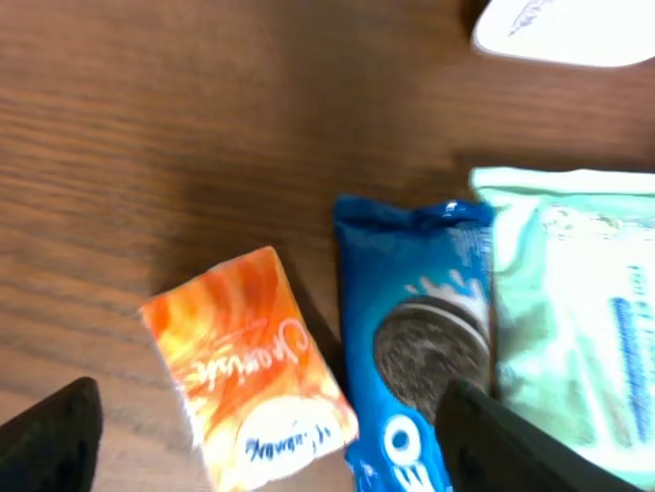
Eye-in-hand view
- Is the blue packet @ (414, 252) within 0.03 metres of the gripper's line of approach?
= no
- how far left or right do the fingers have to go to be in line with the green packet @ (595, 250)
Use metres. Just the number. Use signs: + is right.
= 0.114
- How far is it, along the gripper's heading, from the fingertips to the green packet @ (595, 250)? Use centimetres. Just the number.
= 6.5
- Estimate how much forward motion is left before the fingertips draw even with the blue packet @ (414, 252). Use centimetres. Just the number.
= 7.4
